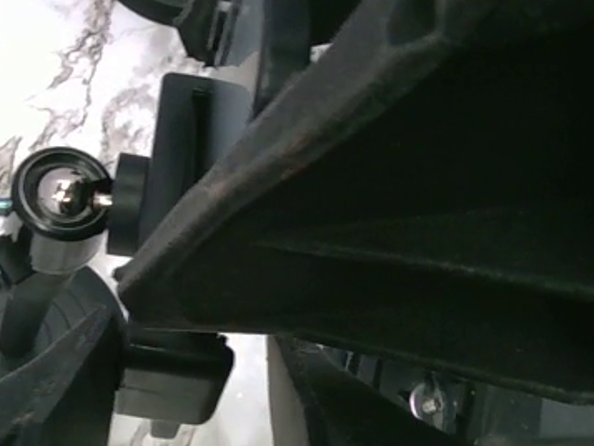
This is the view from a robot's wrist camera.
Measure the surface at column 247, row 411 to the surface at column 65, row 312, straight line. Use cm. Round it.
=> 11
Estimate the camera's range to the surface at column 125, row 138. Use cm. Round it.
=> 38
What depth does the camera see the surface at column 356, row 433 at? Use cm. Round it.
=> 8
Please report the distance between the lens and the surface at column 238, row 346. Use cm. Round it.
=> 36
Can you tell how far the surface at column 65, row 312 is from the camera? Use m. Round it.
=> 0.31
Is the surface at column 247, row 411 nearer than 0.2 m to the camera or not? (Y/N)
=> N
